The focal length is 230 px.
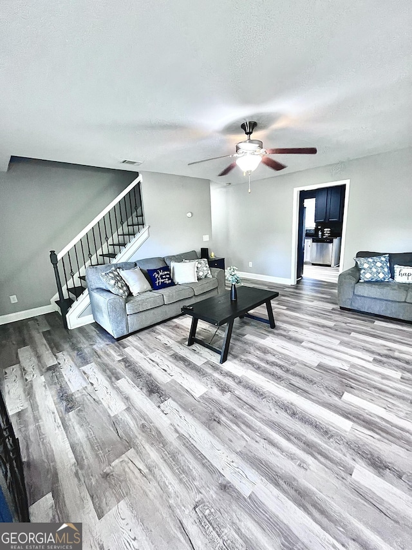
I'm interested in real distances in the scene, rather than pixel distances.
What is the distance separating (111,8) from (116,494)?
256 centimetres

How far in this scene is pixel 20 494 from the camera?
1231 millimetres

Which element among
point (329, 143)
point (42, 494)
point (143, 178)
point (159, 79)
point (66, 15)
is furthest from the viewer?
point (143, 178)

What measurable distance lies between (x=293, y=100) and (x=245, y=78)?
58 cm

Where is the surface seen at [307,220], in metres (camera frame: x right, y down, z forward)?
(3.57, -1.93, 8.13)

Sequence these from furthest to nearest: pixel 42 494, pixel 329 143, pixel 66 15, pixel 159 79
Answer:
pixel 329 143 → pixel 159 79 → pixel 42 494 → pixel 66 15

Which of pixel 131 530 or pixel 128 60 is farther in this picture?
pixel 128 60

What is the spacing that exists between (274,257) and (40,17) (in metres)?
5.21

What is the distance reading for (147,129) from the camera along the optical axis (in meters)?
2.44

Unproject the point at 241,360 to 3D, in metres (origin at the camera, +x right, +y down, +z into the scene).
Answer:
(0.39, 0.95, 2.57)

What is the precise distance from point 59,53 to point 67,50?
0.18 ft

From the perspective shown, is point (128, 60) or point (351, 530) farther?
point (128, 60)

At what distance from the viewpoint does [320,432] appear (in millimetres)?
1675

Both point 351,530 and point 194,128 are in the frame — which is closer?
point 351,530

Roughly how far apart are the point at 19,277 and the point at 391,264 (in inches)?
244

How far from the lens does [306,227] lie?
8.12 meters

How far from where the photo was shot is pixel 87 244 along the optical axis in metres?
4.74

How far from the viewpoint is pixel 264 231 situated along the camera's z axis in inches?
224

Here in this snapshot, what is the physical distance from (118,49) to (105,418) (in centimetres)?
255

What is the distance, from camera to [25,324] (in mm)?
3854

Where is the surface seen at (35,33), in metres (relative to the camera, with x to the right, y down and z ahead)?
(-0.89, -1.26, 1.20)

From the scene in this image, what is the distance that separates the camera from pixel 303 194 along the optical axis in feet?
17.5

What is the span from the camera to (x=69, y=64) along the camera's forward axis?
143 centimetres
